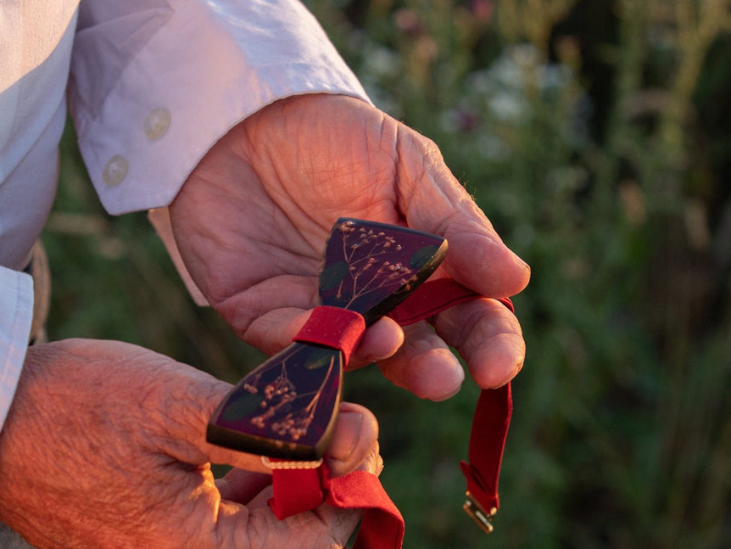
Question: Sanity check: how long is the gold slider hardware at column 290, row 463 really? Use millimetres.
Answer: Estimated 22 millimeters.

